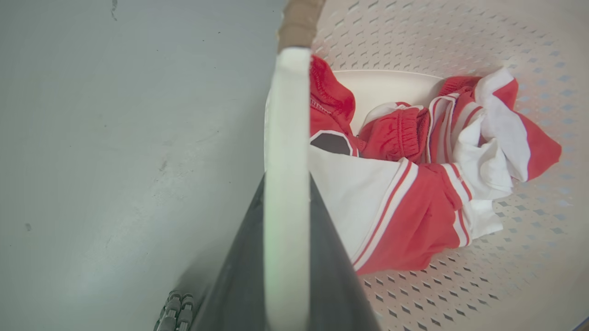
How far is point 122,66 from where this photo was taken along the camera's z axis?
0.39 metres

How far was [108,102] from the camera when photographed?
384 millimetres

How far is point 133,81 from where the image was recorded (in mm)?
390

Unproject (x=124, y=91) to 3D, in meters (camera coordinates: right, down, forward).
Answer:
(-0.300, -0.119, 0.388)

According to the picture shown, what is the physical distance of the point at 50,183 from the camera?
0.37m

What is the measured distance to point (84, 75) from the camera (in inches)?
14.77

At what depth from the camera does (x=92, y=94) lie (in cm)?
37.9

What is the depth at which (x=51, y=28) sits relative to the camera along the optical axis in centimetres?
35.6

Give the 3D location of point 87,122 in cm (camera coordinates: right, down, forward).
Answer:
(-36.2, -6.4, 38.0)

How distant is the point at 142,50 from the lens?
0.39 m

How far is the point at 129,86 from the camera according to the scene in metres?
0.39

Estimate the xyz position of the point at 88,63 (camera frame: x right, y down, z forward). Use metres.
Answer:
(-0.359, -0.167, 0.375)
